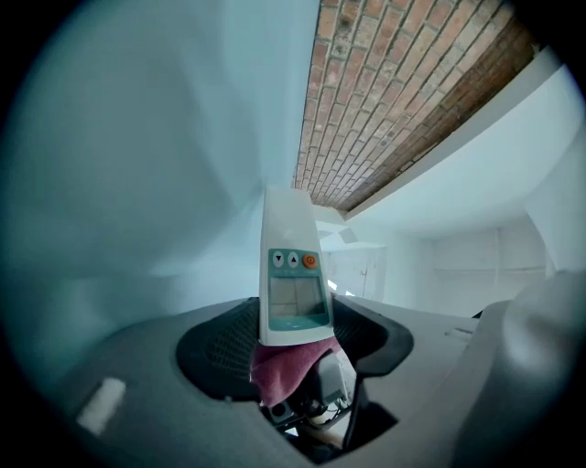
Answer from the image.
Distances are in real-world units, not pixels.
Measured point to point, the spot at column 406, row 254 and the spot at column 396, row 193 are 1355mm apart.
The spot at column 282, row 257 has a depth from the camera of 103mm.
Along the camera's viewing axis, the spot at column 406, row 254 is 1635mm out.
